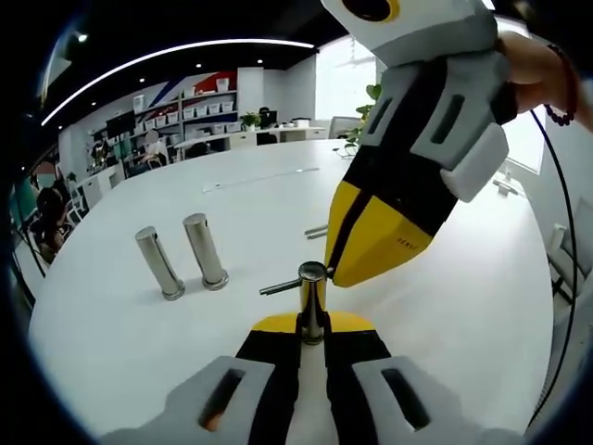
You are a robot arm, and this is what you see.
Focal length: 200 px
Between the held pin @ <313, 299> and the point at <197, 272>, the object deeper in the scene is the point at <197, 272>.
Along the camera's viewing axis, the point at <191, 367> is 9 centimetres out.
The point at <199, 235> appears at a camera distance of 13 centimetres.
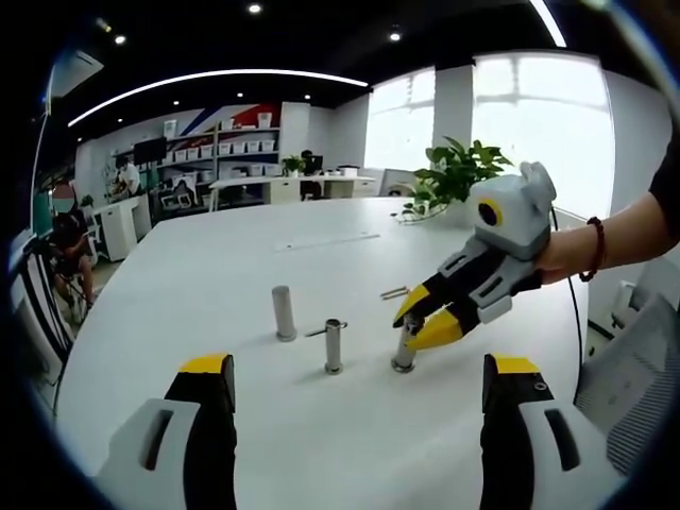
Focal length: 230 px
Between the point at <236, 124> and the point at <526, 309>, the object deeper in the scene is the point at <236, 124>.
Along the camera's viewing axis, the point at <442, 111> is 245 centimetres out.
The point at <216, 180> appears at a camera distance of 413 centimetres.
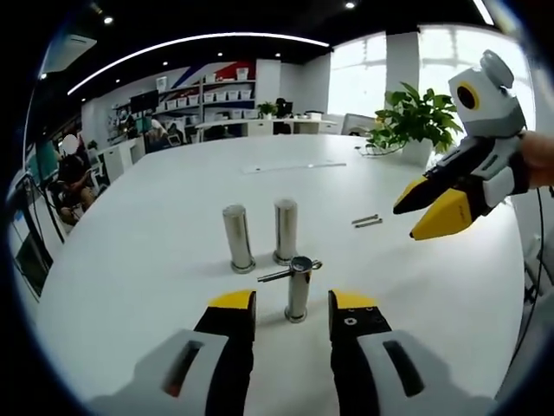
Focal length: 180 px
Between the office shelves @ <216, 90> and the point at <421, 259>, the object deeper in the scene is the office shelves @ <216, 90>.
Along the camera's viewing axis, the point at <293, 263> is 10 centimetres out.
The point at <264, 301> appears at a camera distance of 15 centimetres.
